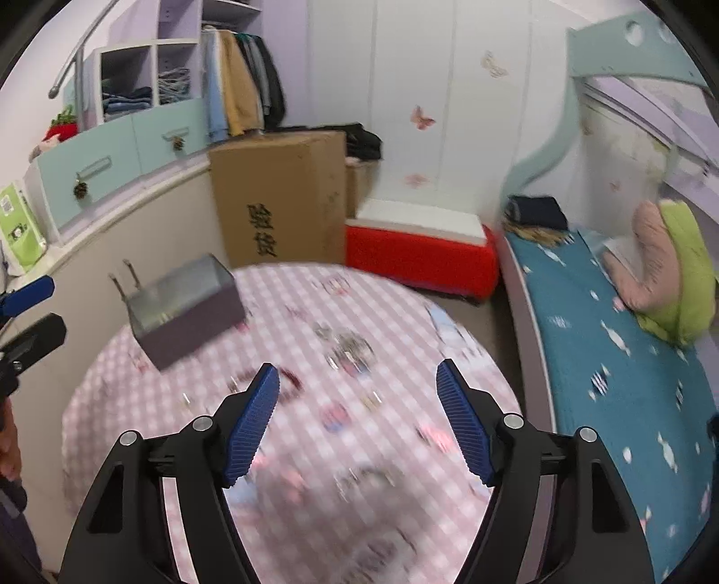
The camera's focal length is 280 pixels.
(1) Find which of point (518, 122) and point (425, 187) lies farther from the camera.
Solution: Point (425, 187)
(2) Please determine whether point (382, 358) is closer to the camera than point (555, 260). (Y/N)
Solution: Y
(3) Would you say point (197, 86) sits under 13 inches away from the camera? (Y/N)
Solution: N
